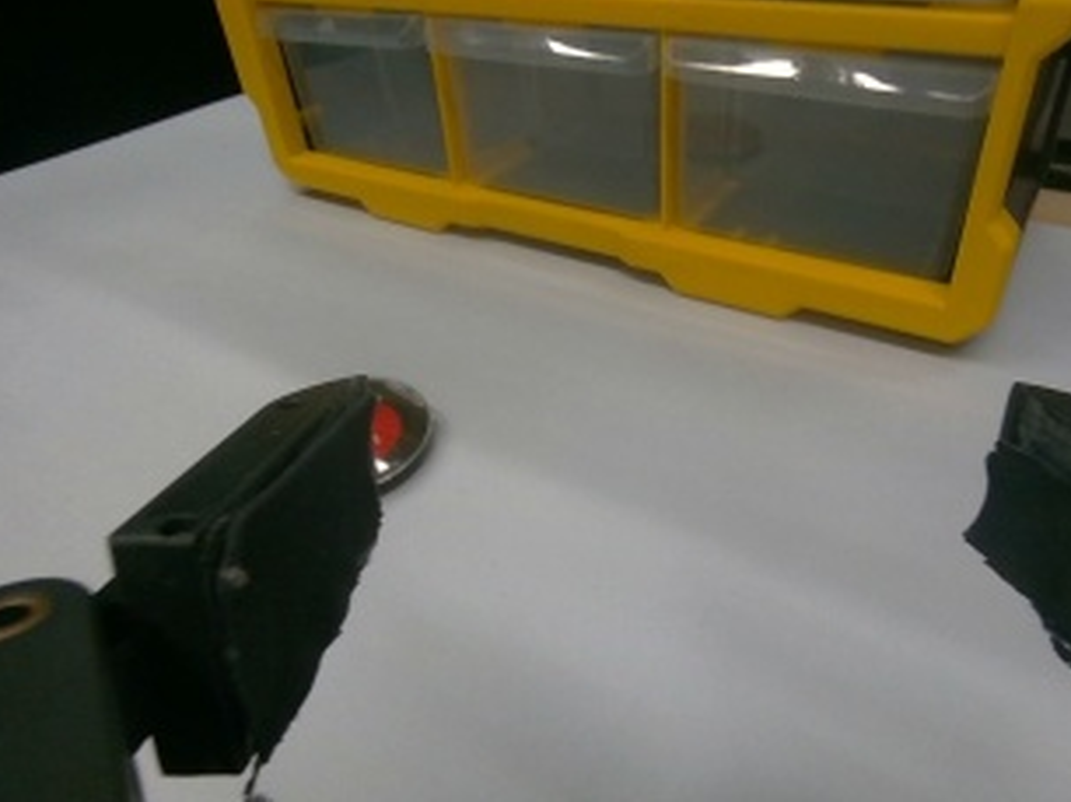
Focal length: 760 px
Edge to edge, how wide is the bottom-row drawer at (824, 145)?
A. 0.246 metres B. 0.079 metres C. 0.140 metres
B
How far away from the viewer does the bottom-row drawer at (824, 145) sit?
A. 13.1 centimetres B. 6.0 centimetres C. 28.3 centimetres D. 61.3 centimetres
C
